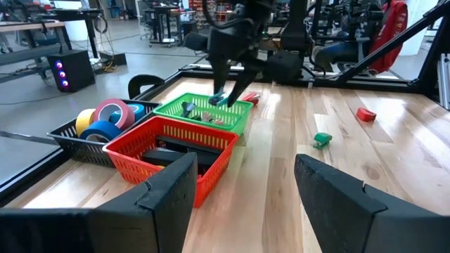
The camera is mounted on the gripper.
- distance, fingertips to the tape rolls at (105, 119): 34.2 cm
- the red basket at (151, 165) offset from fingertips along pointing direction: 13.9 cm
- required lateral move for the red basket at (151, 165): left
